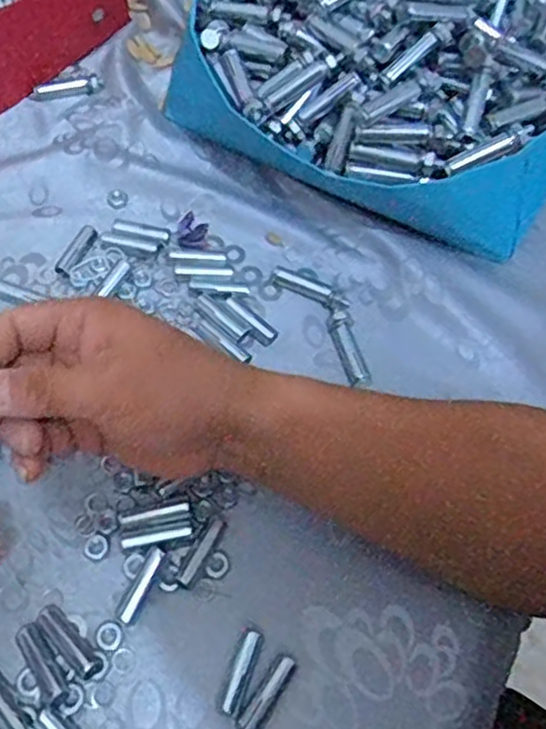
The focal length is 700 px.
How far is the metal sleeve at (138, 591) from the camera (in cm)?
36.1
